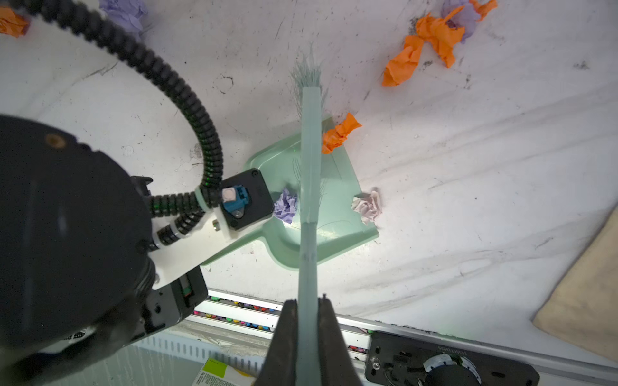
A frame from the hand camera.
The distance from the camera to the spot at 363,202 is 26 cm.
The distance from the camera to the spot at 379,317 is 29 cm.
From where the picture was taken, the spot at 176,23 is about 25 cm away.
